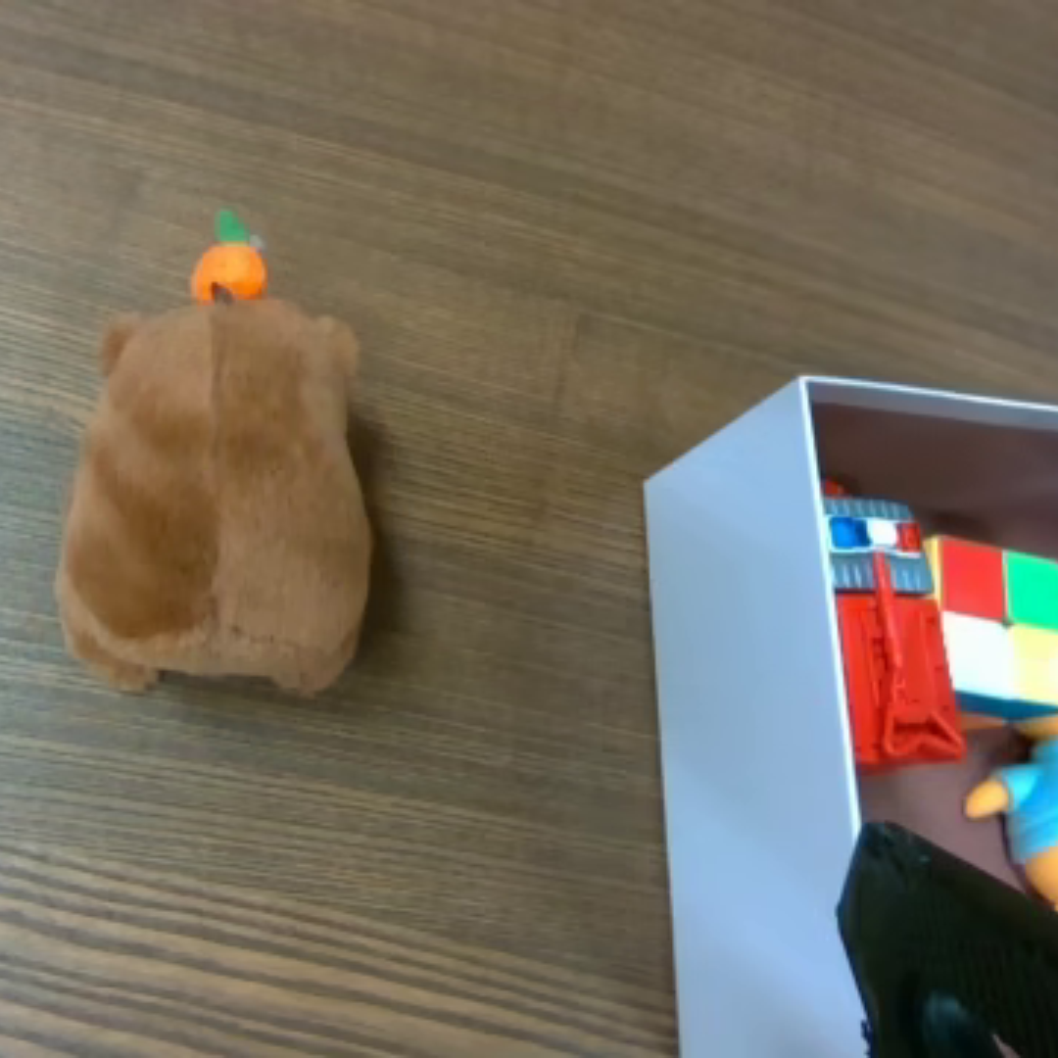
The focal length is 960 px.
> Do you know how wide the brown plush at [218, 530] is?
2.7 inches.
